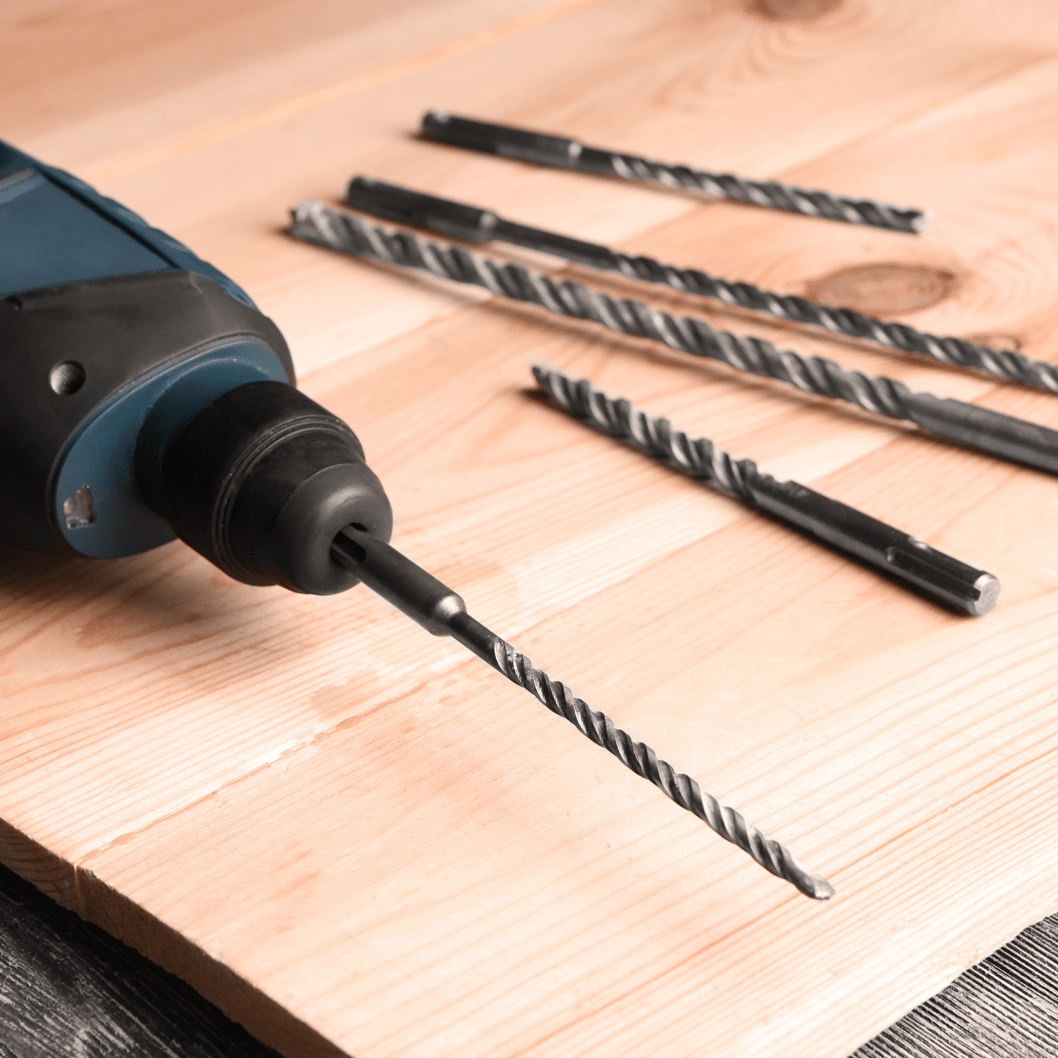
Is it the case that the spot at pixel (596, 451) is closer to the camera than the metal drill bit at (663, 174)? Return a boolean.
true
From the camera, how far is the spot at pixel (381, 537), in centimetres?
approx. 42.2 cm
How far off is the metal drill bit at (663, 174) from the spot at pixel (144, 632), in centimetres?
approx. 22.4 cm
